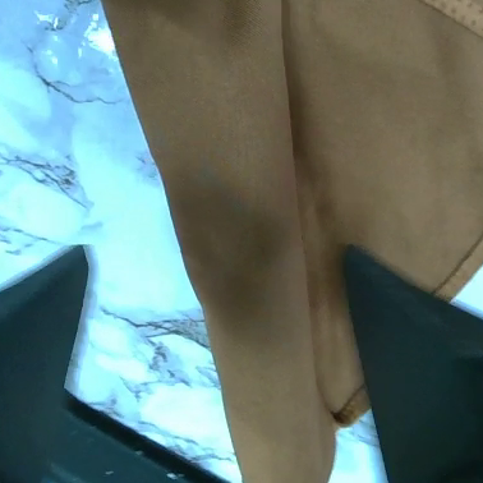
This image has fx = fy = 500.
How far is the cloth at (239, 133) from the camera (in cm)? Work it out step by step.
True size ≈ 15.5 cm
Opposite edges: (114, 37), (451, 296)
Size in pixels = √((451 − 114)² + (296 − 37)²) = 425 px
Depth = focal length × true size ÷ size in pixels = 500 × 15.5 ÷ 425 = 18.2 cm
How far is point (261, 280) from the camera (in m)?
0.173
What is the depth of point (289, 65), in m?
0.174
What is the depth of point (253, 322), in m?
0.178
